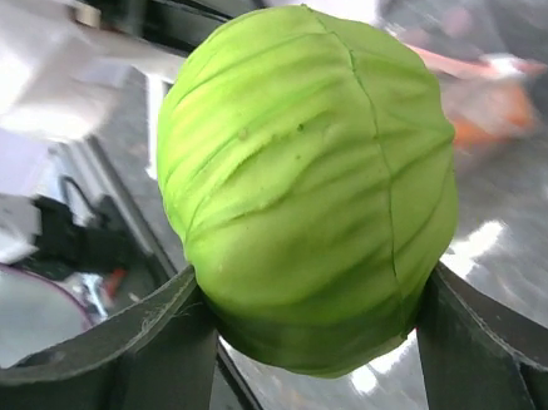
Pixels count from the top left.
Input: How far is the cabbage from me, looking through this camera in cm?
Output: 10.0 cm
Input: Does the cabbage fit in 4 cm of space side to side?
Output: No
